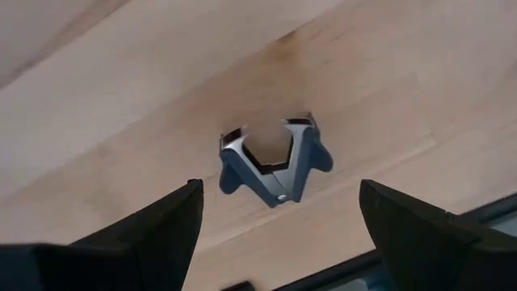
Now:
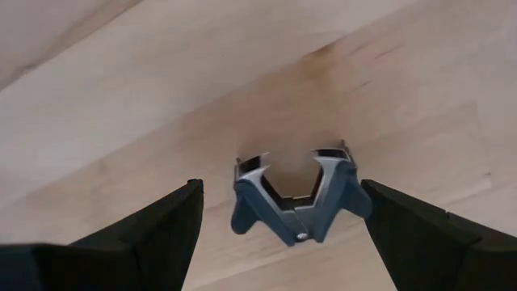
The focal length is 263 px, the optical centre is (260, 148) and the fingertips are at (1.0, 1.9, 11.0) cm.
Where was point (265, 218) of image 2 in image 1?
[249, 182]
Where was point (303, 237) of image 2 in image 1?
[283, 198]
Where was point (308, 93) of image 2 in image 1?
[277, 73]
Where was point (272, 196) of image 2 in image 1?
[253, 162]
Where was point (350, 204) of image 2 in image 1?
[317, 163]
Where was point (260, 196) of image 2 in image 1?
[243, 163]
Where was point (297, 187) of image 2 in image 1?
[274, 154]
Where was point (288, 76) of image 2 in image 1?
[260, 60]
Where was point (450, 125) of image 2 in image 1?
[397, 95]
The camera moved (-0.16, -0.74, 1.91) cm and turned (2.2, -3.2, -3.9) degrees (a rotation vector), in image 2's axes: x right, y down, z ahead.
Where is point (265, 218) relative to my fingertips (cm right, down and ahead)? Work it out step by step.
Same point in image 1: (249, 182)
Lens distortion: small
Without the rotation = (249, 182) rotated by (-2.2, 3.2, 3.9) degrees = (261, 192)
Disparity in y = 192 - 218 = -26 px
Pixels from centre = 192 - 148 = 44 px
Depth = (focal length * move down - pixels from centre * move ahead) / disparity = (263 * (-0.74) - 44 * 1.91) / (-26) = (-194.62 - 84.04) / (-26) = -278.66 / (-26) = 10.7 cm
Right of the camera = (x - centre x) * depth / focal length = (265 - 260) * 10.7 / 263 = 0.2 cm
Down from the camera = (y - centre y) * depth / focal length = (218 - 148) * 10.7 / 263 = 2.8 cm
From the fingertips = (right, down, depth) - fingertips = (0.2, 2.8, 10.7) - (1.0, 1.9, 11.0) = (-0.8, 0.9, -0.3) cm
Between the fingers? yes
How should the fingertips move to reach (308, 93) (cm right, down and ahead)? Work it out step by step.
Same point in image 1: (277, 73)
Lens distortion: small, but there's too little parallax to triangulate reliably
Depth ~ 10.1 cm
Right of the camera = (x - centre x) * depth / focal length = (308 - 260) * 10.1 / 263 = 1.8 cm
Down from the camera = (y - centre y) * depth / focal length = (93 - 148) * 10.1 / 263 = -2.1 cm
From the fingertips = (right, down, depth) - fingertips = (1.8, -2.1, 10.1) - (1.0, 1.9, 11.0) = (0.8, -4.0, -0.9) cm
Between the fingers? no
